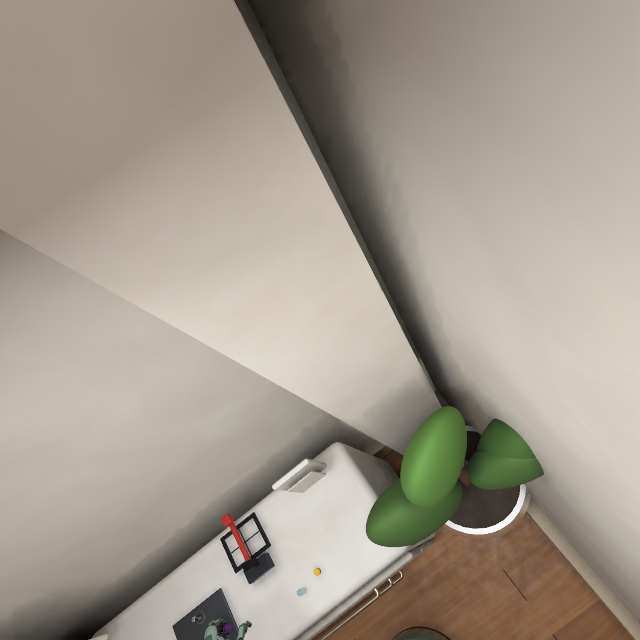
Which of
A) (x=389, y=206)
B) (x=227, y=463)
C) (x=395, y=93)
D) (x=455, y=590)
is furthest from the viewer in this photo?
(x=455, y=590)

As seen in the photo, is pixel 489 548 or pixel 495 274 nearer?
pixel 495 274

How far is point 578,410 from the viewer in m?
0.519

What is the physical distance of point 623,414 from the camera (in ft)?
1.355

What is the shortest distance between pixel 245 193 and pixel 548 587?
2218 mm

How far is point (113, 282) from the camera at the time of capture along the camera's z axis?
1.318 ft

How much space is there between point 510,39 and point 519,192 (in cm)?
11.0

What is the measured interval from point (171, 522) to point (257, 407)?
0.625 m

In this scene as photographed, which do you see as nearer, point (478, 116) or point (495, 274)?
point (478, 116)

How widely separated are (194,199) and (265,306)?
7.66 inches

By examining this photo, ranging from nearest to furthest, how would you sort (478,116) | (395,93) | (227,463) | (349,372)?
1. (478,116)
2. (395,93)
3. (349,372)
4. (227,463)

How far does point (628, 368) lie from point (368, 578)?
131.4 centimetres

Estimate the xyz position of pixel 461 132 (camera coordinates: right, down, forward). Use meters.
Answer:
(0.100, -0.133, 0.311)

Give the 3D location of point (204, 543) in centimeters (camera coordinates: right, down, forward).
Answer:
(-50.6, 97.9, 191.9)

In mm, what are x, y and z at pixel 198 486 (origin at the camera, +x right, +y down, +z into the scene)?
(-399, 547, 1439)

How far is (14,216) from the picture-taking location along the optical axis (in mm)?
315

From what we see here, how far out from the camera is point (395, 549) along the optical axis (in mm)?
1385

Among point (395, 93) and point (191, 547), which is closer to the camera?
point (395, 93)

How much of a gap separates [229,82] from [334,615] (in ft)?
5.383

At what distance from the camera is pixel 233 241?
0.447 metres

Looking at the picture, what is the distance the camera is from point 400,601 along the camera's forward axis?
2058 millimetres

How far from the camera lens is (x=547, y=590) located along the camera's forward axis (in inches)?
74.31

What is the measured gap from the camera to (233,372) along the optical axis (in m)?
1.064
